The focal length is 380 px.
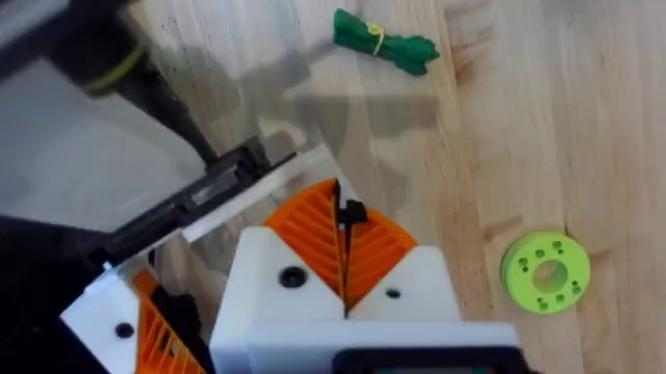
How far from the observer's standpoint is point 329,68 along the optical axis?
1.208 ft

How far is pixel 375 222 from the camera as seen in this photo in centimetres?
17.9

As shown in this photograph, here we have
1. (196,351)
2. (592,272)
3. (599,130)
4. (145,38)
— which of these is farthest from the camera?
(592,272)

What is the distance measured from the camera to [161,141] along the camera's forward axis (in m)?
0.171

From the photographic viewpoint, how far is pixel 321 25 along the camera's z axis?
0.361 metres

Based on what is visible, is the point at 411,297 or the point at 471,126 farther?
the point at 471,126

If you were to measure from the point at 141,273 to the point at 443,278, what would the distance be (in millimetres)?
179

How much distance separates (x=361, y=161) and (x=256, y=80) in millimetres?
130

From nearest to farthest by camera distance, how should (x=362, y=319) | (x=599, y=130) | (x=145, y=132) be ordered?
(x=362, y=319), (x=145, y=132), (x=599, y=130)

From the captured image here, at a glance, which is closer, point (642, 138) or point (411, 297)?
point (411, 297)

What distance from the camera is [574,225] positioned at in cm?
40.7

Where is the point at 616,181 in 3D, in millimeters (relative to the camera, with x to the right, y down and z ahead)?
(293, 0, 400)

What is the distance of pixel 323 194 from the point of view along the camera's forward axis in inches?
7.14

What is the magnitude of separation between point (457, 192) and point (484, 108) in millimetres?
89

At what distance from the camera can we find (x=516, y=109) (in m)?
0.382

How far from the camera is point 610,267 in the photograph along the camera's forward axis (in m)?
0.418

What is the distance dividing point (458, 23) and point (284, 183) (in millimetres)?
269

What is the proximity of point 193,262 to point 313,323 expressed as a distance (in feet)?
1.069

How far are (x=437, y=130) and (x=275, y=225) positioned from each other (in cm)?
26.0

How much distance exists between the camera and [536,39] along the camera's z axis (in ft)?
1.215

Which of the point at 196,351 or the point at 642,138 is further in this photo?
the point at 642,138

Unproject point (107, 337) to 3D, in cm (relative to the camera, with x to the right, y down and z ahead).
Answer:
(-13.1, 8.9, 21.6)

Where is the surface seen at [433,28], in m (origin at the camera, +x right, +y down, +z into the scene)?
(0.092, -0.147, 0.365)
